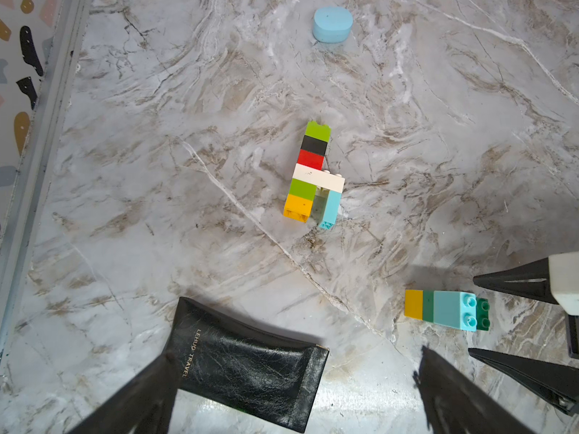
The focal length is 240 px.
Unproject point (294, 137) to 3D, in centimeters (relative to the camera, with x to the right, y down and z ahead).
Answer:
(0.8, -10.7, 35.5)

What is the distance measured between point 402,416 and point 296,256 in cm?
21.9

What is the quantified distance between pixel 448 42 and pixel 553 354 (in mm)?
473

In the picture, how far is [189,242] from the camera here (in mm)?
310

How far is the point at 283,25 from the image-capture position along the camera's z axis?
0.398 metres

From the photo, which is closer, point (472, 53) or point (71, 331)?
point (71, 331)

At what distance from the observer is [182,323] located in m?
0.266

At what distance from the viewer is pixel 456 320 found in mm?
231

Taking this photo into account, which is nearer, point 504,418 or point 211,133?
point 504,418

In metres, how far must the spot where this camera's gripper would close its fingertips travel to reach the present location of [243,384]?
0.212

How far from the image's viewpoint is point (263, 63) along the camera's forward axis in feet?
1.243

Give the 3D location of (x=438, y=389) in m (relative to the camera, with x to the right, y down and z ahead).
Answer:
(0.049, 0.053, 0.077)

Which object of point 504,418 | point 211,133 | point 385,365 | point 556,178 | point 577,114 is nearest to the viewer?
point 504,418

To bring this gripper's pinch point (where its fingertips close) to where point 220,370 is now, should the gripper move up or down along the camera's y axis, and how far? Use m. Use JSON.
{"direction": "down", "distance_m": 0.103}

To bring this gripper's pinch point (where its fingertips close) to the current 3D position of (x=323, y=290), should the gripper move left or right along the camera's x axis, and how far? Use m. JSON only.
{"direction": "right", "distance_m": 0.041}

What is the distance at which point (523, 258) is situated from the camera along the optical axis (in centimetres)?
33.6

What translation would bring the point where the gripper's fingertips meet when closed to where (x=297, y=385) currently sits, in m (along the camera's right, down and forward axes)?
(0.006, 0.123, 0.173)

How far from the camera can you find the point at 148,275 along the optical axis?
29.8 centimetres

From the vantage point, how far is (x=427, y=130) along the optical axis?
0.374 m

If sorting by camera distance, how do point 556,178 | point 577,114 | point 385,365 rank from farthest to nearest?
point 577,114, point 556,178, point 385,365

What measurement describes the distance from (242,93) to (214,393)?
364 millimetres

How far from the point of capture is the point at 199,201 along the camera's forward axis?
323 mm

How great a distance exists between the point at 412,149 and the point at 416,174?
3.7 cm

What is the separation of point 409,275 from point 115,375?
0.369 m

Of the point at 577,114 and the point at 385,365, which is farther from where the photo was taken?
the point at 577,114

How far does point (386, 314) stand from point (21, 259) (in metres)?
0.451

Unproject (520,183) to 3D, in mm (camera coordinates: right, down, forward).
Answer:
(357, -49, 364)
